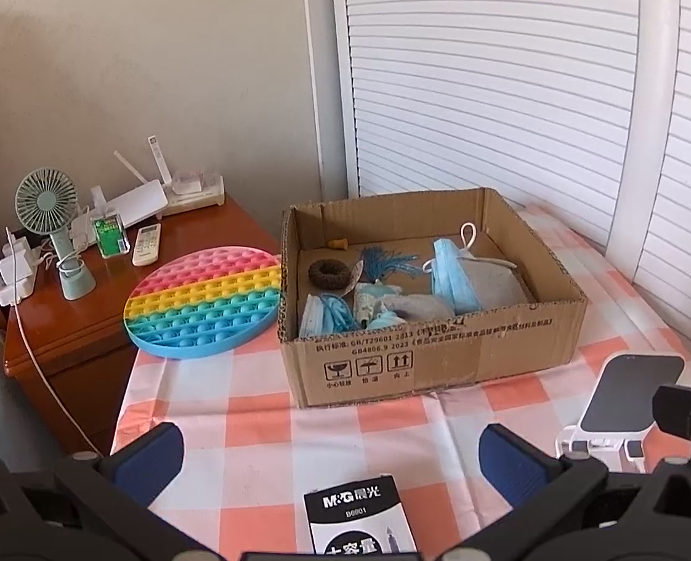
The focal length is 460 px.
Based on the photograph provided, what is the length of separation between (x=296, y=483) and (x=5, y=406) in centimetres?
50.1

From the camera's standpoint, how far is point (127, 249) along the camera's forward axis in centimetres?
75.6

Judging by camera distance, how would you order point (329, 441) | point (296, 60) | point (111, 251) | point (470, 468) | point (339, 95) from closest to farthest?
point (470, 468) < point (329, 441) < point (111, 251) < point (296, 60) < point (339, 95)

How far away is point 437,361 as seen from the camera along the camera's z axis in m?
0.360

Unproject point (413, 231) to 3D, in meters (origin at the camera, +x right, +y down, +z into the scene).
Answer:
(0.086, -0.062, 0.575)

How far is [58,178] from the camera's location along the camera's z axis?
0.594 m

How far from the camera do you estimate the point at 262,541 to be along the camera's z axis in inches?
10.92

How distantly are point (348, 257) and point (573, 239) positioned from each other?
0.315m

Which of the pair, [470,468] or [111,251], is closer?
[470,468]

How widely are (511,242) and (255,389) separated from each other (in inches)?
12.75

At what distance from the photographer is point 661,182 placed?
1.433 ft

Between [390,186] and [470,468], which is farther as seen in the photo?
[390,186]

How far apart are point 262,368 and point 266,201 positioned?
2.531 feet

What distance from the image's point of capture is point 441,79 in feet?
2.489

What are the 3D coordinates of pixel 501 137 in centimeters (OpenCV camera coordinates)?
(25.2, -23.5, 69.3)

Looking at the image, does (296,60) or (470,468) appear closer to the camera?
(470,468)

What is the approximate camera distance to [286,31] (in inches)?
37.17

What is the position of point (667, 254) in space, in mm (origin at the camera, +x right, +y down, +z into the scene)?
(391, -40, 456)

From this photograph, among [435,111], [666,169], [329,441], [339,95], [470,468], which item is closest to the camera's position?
[470,468]

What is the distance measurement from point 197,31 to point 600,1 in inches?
30.50

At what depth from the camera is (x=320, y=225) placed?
55.4cm

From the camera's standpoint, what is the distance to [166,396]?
1.294 ft

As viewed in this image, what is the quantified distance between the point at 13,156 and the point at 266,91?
0.586 meters
